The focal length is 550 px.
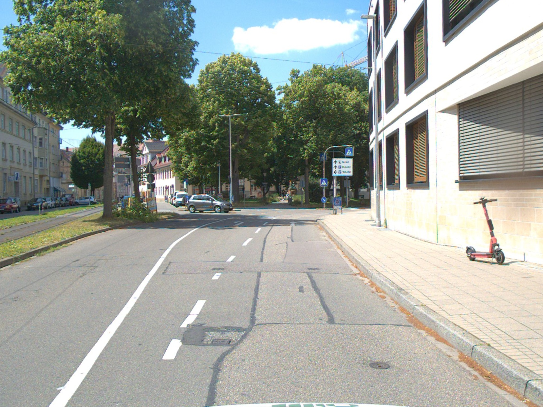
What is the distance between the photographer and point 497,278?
8.36m

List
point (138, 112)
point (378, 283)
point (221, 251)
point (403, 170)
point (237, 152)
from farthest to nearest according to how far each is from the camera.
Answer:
point (237, 152) → point (138, 112) → point (403, 170) → point (221, 251) → point (378, 283)

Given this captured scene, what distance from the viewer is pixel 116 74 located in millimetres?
28504

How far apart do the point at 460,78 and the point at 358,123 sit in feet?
200

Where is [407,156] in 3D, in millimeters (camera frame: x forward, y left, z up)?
(18293, -4571, 1491)

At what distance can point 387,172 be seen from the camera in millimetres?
22672

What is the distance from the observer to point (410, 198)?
58.7 ft

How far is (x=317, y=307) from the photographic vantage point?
7.59m

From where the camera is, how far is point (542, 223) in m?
10.1

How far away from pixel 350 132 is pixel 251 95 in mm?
13009

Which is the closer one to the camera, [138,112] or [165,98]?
[165,98]

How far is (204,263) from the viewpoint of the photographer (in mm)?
12653

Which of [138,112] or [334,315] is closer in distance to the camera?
[334,315]

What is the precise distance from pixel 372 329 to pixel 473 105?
798cm

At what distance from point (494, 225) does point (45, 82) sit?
22.4m

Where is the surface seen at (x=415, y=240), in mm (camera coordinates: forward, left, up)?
(15655, -4136, -1028)

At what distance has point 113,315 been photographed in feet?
23.6

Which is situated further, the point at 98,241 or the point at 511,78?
the point at 98,241

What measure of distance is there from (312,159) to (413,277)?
57.9 metres

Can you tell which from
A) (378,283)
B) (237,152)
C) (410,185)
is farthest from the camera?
(237,152)

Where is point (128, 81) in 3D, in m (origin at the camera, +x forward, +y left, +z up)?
(27.92, 7.26, 5.91)

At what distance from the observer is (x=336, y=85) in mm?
62351

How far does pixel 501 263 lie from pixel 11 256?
1120 cm
